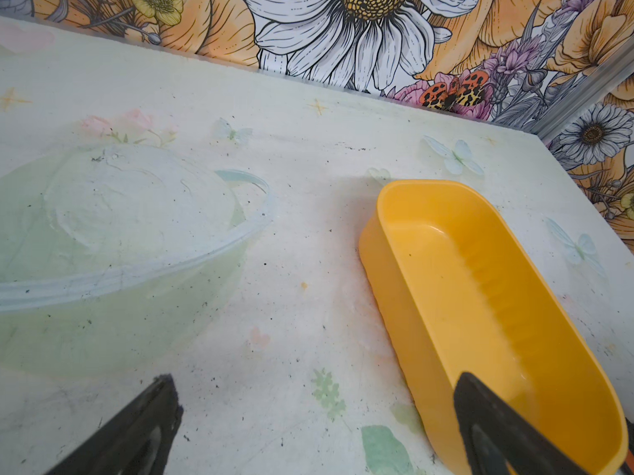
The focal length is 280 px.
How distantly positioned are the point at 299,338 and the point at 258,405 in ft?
0.17

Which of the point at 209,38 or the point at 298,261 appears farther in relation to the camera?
the point at 209,38

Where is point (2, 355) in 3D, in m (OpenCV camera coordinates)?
(-0.186, 0.065, 0.170)

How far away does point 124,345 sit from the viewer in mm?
192

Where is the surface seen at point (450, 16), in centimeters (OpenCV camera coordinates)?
(21.1, -32.6, 43.7)

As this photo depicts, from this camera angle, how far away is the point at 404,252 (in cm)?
31.8

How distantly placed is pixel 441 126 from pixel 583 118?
0.41 meters

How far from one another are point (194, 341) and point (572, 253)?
1.818 ft

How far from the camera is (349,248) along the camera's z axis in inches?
11.74

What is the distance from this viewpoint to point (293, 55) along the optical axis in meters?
0.44

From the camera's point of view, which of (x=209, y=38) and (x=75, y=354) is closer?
(x=75, y=354)

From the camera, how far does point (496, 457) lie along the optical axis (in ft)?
0.27

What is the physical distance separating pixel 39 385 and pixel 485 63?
0.71 metres

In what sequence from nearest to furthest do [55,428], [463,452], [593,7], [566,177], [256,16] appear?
[55,428], [463,452], [256,16], [593,7], [566,177]

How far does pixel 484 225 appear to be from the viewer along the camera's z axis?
316 mm

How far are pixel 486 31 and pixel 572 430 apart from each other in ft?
1.76

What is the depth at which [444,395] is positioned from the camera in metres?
0.19

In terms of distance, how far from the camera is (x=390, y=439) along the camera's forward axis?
0.22 meters

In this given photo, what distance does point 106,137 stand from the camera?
0.27 meters

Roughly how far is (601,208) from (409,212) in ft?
1.95

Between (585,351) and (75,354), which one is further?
(585,351)

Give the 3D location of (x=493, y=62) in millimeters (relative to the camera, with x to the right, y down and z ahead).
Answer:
(332, -309, 523)

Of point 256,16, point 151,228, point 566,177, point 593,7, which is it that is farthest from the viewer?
point 566,177
